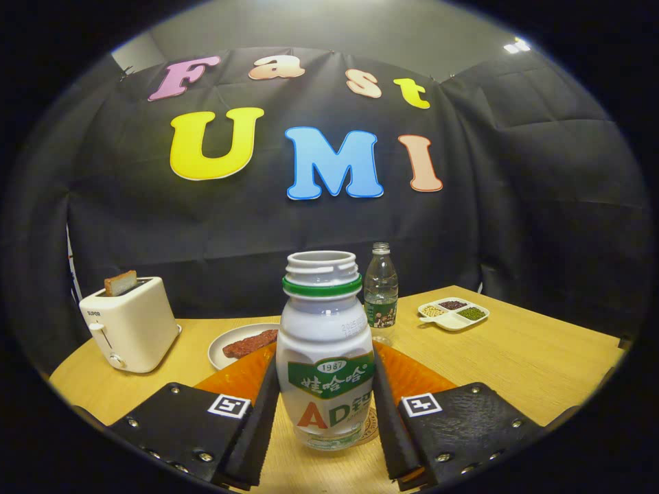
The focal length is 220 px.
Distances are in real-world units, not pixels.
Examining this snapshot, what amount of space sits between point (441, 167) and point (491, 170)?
10.02 inches

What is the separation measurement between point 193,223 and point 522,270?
121.2cm

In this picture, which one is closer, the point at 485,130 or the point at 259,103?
the point at 259,103

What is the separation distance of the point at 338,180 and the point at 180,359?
0.687 meters

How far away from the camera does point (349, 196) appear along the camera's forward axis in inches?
28.00

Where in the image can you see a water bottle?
(381,291)

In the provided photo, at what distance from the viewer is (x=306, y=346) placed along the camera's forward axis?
0.095 metres

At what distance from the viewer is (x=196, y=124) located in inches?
21.25

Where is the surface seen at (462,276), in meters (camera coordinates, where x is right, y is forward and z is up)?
(0.591, 0.870, -0.146)

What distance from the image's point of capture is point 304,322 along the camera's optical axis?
99 millimetres

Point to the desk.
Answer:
(522, 357)

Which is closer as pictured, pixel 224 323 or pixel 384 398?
pixel 384 398

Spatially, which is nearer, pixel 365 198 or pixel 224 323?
pixel 224 323

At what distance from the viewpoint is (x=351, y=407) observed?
9.5 centimetres

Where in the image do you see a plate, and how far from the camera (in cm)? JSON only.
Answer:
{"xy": [219, 353], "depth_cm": 28.1}

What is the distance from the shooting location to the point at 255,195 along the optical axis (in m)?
0.611

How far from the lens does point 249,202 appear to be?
60.5 centimetres

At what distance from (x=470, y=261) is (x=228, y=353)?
99.6 cm

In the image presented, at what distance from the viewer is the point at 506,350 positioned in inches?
9.48

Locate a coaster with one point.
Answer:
(370,427)

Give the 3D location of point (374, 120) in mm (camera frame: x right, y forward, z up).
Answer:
(173, 736, 569)
